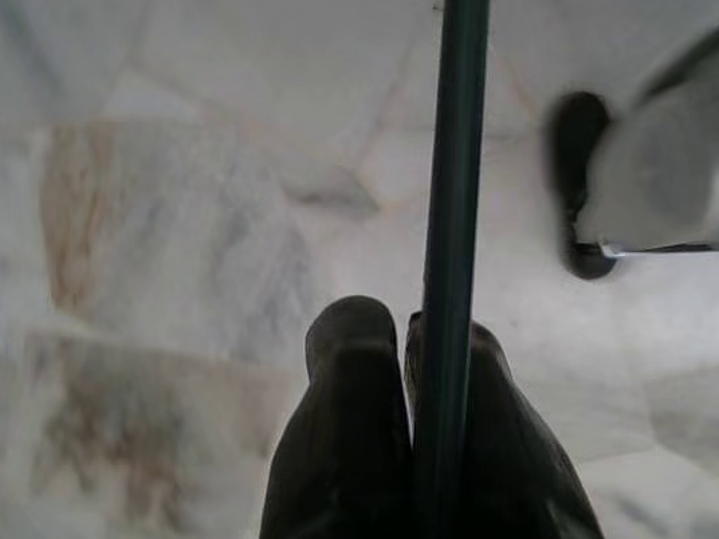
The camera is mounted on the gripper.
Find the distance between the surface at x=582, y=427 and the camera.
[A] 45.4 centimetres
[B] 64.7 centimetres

[B]

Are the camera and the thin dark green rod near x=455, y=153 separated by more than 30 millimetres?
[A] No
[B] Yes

[B]

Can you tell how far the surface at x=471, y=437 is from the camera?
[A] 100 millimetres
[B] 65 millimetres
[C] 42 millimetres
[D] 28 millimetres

[B]

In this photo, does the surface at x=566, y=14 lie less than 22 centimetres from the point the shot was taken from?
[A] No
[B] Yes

[A]

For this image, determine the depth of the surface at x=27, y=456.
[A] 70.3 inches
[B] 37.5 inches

[B]

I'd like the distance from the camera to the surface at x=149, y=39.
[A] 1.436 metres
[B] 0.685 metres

[B]

